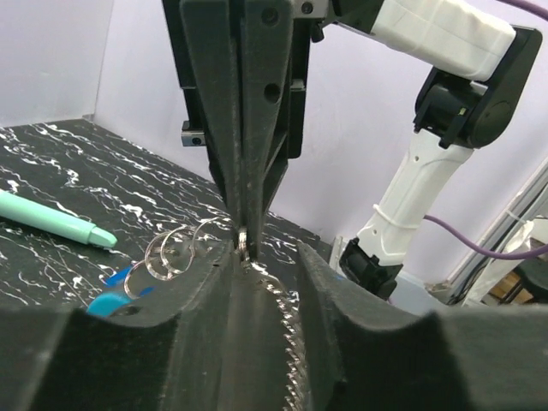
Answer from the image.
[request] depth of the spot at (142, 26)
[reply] Depth: 81.0 cm.
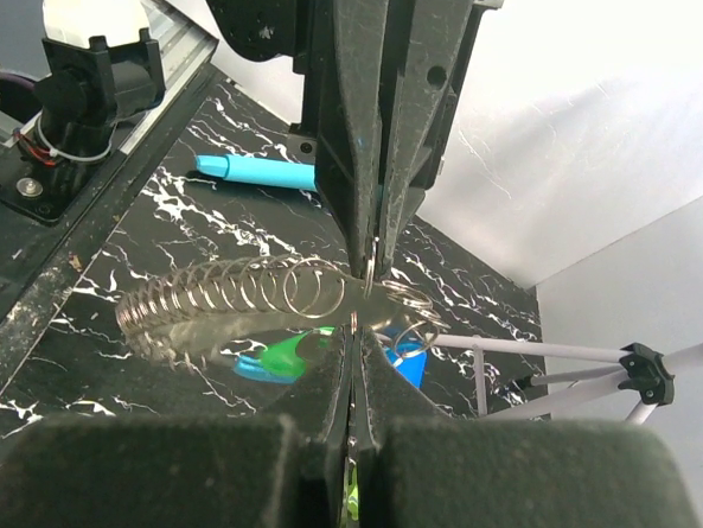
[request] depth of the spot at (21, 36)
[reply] Depth: 51.4 cm.
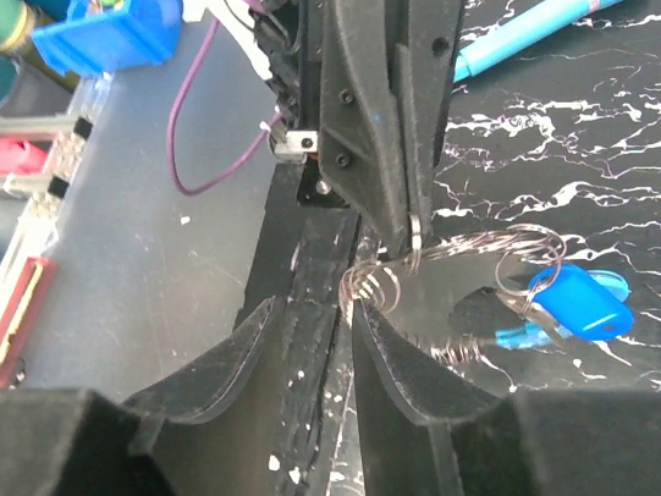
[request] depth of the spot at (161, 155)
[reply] Depth: 69.7 cm.
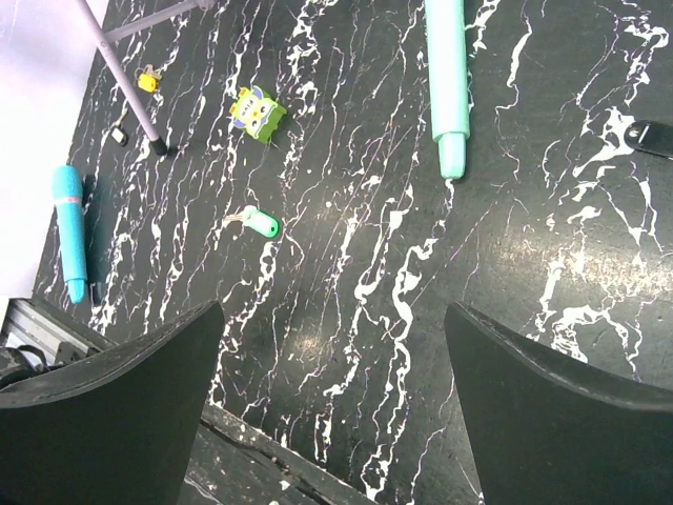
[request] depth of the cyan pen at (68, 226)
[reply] Depth: 66.4 cm.
